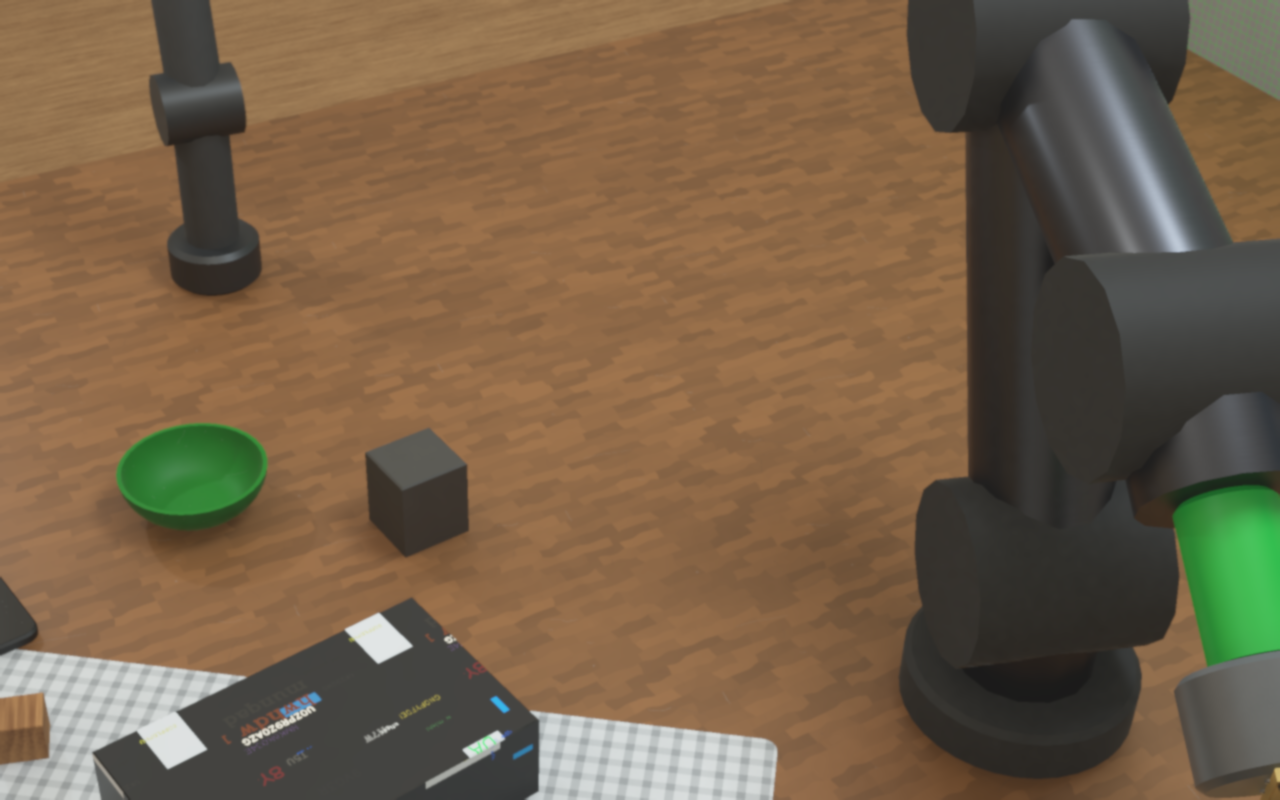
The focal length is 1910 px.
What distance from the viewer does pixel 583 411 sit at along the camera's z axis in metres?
1.357

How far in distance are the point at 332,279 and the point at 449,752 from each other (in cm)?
56.7

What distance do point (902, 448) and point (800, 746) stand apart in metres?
0.299

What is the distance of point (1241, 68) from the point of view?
1.817 meters

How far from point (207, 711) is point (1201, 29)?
124.3cm

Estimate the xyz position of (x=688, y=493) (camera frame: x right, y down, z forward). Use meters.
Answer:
(0.033, 0.063, 1.286)

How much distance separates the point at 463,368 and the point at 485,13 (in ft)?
8.389

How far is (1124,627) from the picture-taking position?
1047 mm

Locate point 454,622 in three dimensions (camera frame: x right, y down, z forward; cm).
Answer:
(-11.4, 13.7, 117.7)

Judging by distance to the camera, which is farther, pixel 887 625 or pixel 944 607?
pixel 887 625

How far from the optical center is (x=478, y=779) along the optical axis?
102.4 centimetres

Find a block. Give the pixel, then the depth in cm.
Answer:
(417, 492), 119.8 cm

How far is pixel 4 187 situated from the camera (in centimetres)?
158.1

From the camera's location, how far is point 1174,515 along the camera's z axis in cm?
87.0

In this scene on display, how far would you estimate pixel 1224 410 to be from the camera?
0.844 metres

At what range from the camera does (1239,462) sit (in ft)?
2.741

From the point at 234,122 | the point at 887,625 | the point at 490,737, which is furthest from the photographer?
the point at 234,122

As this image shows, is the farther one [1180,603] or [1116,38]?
[1180,603]
